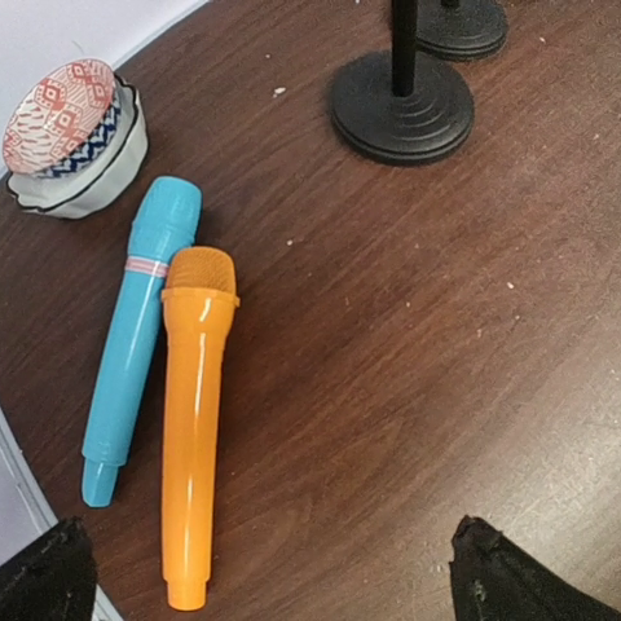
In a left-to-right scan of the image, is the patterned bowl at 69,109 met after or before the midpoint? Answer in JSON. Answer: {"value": "before"}
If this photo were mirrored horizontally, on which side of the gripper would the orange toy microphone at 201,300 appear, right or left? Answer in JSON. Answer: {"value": "right"}
